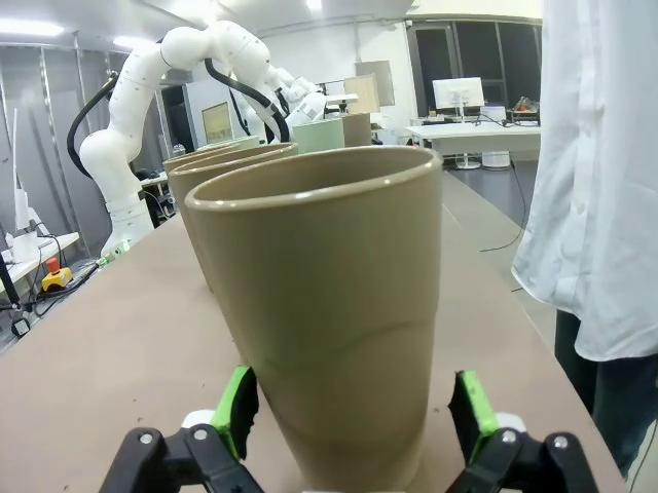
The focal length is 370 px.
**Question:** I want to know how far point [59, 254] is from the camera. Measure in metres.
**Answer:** Approximately 1.012 m.

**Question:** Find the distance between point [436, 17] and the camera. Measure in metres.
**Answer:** Roughly 4.922 m.

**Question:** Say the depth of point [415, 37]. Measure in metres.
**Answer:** 5.108 m, roughly.

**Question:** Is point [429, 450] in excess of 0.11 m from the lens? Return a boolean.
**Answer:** True

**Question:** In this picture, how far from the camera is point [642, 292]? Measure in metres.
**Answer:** Somewhere near 0.294 m.

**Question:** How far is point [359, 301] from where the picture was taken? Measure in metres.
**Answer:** Close to 0.082 m.

